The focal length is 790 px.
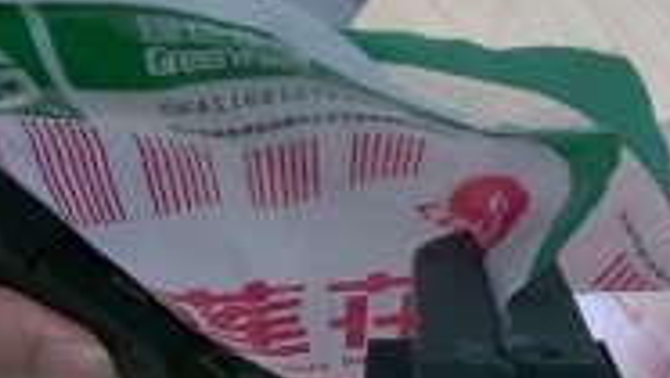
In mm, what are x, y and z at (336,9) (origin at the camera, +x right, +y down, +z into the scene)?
(1, -35, 159)

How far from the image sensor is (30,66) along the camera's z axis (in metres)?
0.108

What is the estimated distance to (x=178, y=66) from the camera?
8.7cm

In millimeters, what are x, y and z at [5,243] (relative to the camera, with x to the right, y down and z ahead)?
(-68, 12, 169)

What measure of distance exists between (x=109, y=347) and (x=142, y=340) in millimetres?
10

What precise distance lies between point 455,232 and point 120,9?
51mm

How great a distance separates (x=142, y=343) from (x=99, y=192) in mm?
71

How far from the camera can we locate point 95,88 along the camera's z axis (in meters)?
0.112

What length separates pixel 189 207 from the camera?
11.0 centimetres

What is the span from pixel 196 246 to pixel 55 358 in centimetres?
6.7

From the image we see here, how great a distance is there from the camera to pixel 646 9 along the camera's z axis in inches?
13.33

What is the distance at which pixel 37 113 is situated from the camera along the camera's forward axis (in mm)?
115

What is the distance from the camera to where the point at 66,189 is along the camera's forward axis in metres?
0.126

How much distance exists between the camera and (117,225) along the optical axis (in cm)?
12.4

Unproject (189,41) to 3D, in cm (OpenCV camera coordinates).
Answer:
(-1.5, -1.5, 8.4)

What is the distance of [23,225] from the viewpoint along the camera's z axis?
0.557 ft
